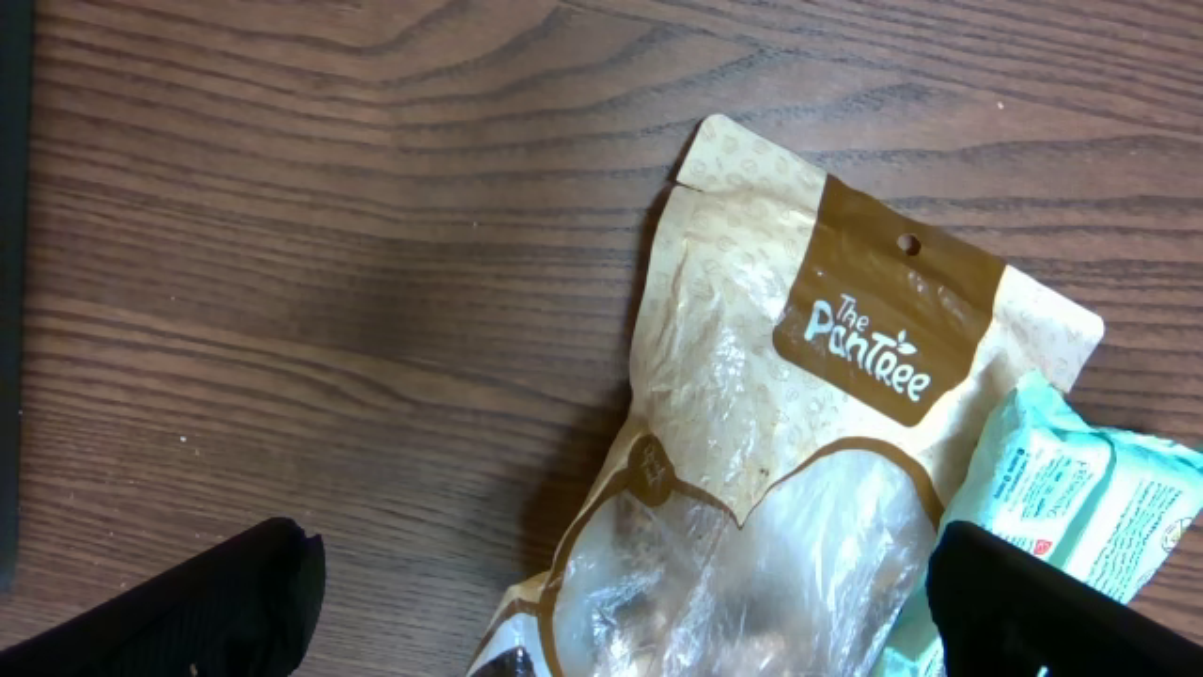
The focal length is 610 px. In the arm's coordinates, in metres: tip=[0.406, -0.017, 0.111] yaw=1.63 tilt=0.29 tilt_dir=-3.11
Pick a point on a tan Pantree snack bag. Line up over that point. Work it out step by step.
Tan Pantree snack bag: at (841, 331)
Going straight down, the gripper lands at: (598, 382)
Gap right in the image ≈ 0.072 m
Gap up in the image ≈ 0.023 m
Image right, in the arm's axes = (cos(yaw), sin(yaw)) = (cos(1.63), sin(1.63)) = (-0.059, 0.998)
Image up, in the arm's axes = (-sin(yaw), cos(yaw)) = (-0.998, -0.059)
Move = gap right · image right + gap up · image up = 0.072 · (-0.059, 0.998) + 0.023 · (-0.998, -0.059) = (-0.027, 0.070) m
Target = tip + move = (0.406, -0.017) + (-0.027, 0.070) = (0.379, 0.053) m
Length of the move = √((-0.027)² + 0.070²) = 0.075 m
Lined up before moving (within 0.02 m)? 0.075 ≥ 0.02, so no
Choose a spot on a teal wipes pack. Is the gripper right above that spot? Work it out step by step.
Teal wipes pack: at (1083, 491)
Going straight down, the gripper lands at: (598, 382)
Gap right in the image ≈ 0.146 m
Gap up in the image ≈ -0.024 m
Image right, in the arm's axes = (cos(yaw), sin(yaw)) = (cos(1.63), sin(1.63)) = (-0.059, 0.998)
Image up, in the arm's axes = (-sin(yaw), cos(yaw)) = (-0.998, -0.059)
Move = gap right · image right + gap up · image up = 0.146 · (-0.059, 0.998) + (-0.024) · (-0.998, -0.059) = (0.015, 0.147) m
Target = tip + move = (0.406, -0.017) + (0.015, 0.147) = (0.421, 0.130) m
Length of the move = √(0.015² + 0.147²) = 0.148 m
Lined up (within 0.02 m)? 0.148 ≥ 0.02, so no
